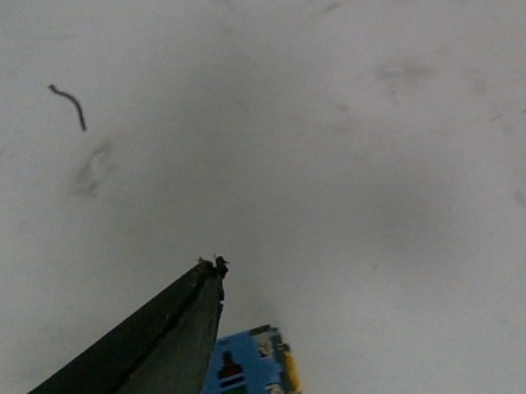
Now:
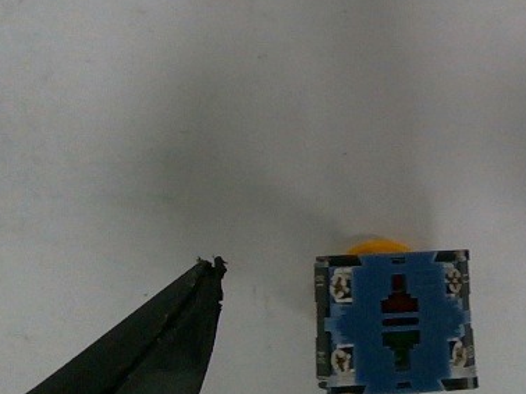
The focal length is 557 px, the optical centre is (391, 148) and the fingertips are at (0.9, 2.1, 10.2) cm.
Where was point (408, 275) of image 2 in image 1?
[232, 350]
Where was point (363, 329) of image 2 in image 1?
[209, 393]
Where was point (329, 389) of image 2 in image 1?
out of view
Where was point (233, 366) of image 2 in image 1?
out of view
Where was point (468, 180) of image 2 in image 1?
[305, 283]
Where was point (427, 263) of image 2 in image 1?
[244, 339]
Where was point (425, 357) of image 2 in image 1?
out of view
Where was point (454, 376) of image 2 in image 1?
out of view
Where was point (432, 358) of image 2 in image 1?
out of view
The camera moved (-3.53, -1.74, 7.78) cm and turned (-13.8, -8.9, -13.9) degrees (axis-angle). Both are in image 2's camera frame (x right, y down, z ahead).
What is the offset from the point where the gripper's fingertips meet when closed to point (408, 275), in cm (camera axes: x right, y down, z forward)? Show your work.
In image 1: (232, 350)
Lens distortion: small
Without the rotation = (232, 350) rotated by (13.8, 8.9, 13.9) degrees = (303, 175)
Disparity in x = 303 - 408 = -105 px
Pixels from centre = 303 - 391 = -88 px
Depth = (focal length * move right - pixels from centre * move ahead) / disparity = (557 * (-3.53) - (-88) * 7.78) / (-105) = (-1966.21 - (-684.64)) / (-105) = -1281.57 / (-105) = 12.2 cm
Right of the camera = (x - centre x) * depth / focal length = (408 - 391) * 12.2 / 557 = 0.4 cm
Down from the camera = (y - centre y) * depth / focal length = (275 - 148) * 12.2 / 557 = 2.8 cm
From the fingertips = (right, down, depth) - fingertips = (0.4, 2.8, 12.2) - (0.9, 2.1, 10.2) = (-0.5, 0.7, 2.0) cm
Is that point where the fingertips would close? maybe
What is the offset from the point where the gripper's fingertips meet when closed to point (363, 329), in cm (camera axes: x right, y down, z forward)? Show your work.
In image 1: (209, 393)
Lens distortion: small
Without the rotation = (209, 393) rotated by (13.8, 8.9, 13.9) degrees = (276, 205)
Disparity in y = 205 - 329 = -124 px
Pixels from centre = 205 - 148 = 57 px
Depth = (focal length * move down - pixels from centre * move ahead) / disparity = (557 * (-1.74) - 57 * 7.78) / (-124) = (-969.18 - 443.46) / (-124) = -1412.64 / (-124) = 11.4 cm
Right of the camera = (x - centre x) * depth / focal length = (363 - 391) * 11.4 / 557 = -0.6 cm
Down from the camera = (y - centre y) * depth / focal length = (329 - 148) * 11.4 / 557 = 3.7 cm
From the fingertips = (right, down, depth) - fingertips = (-0.6, 3.7, 11.4) - (0.9, 2.1, 10.2) = (-1.5, 1.6, 1.2) cm
Is that point where the fingertips would close? no
